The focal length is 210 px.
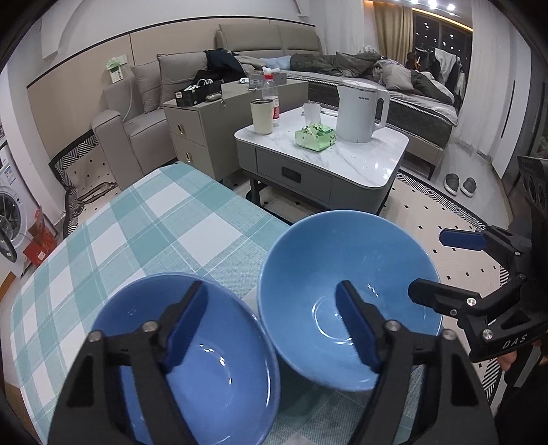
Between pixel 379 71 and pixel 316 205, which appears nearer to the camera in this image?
pixel 316 205

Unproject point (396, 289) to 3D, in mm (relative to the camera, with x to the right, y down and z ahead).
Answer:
(132, 66, 189)

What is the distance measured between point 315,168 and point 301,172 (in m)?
0.062

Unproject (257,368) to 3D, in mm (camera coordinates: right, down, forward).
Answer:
(-12, 106, 133)

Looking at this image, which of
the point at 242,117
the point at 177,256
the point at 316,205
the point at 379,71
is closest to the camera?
the point at 177,256

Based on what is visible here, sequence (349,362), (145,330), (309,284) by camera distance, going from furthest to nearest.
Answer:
(309,284) > (349,362) > (145,330)

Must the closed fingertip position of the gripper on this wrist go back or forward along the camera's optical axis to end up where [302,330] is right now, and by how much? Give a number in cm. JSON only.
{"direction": "forward", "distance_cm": 4.4}

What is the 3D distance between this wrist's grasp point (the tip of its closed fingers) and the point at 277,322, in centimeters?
4.5

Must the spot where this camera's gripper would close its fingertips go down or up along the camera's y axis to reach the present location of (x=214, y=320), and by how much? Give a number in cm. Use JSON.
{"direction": "down", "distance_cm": 4.8}

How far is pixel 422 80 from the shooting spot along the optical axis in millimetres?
999

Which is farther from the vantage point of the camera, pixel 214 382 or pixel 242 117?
pixel 242 117

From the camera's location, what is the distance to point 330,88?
1252 mm

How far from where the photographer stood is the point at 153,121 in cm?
109.0

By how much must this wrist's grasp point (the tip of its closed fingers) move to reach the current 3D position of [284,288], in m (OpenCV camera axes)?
(0.011, 0.020, 0.053)

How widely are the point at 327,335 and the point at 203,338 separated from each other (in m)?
0.123

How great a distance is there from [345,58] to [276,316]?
2124mm

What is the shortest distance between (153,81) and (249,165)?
1274 mm

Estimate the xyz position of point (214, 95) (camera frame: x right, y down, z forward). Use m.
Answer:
(-0.234, -0.537, 0.711)

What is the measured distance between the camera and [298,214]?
954 millimetres

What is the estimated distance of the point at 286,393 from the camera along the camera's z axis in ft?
0.539

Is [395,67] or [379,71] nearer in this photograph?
[395,67]

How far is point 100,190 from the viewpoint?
1219 mm

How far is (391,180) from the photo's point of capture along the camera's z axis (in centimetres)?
61.7

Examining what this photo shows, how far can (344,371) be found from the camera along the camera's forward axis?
0.134 metres

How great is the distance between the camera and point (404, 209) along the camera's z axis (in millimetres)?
965

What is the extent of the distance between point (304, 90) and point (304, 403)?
1.322m

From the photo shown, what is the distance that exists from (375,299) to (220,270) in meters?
0.196
